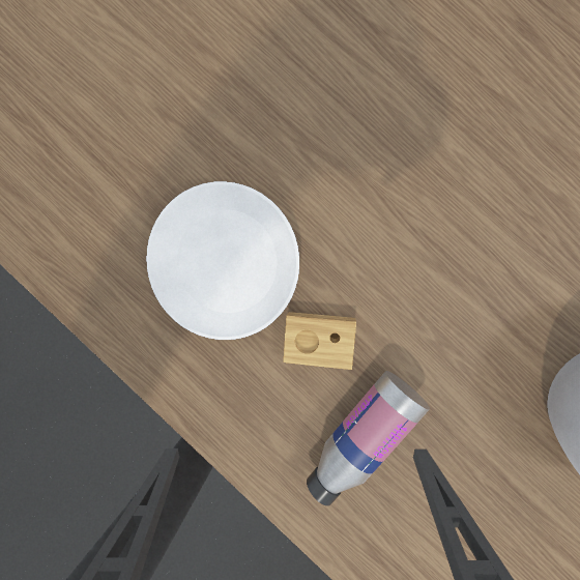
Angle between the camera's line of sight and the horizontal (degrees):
80
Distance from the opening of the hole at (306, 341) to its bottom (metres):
0.007
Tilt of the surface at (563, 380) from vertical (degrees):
17
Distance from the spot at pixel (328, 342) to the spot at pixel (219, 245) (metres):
0.135
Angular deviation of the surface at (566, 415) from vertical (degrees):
10
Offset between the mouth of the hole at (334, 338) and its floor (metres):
0.016
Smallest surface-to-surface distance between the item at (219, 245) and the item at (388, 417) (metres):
0.103
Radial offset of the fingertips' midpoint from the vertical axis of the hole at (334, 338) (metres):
0.015
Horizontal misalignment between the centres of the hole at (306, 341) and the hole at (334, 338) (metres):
0.025
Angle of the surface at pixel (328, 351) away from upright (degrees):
90
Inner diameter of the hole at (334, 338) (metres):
0.009
